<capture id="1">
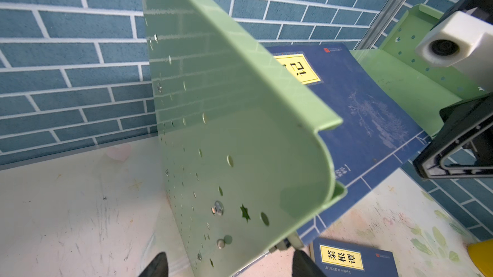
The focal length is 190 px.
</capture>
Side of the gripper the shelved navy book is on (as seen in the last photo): right
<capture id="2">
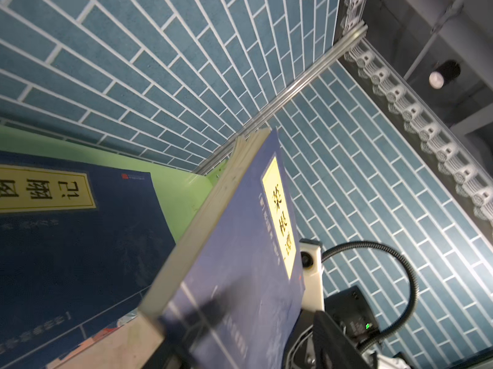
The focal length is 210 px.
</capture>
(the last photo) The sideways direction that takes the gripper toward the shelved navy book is left.
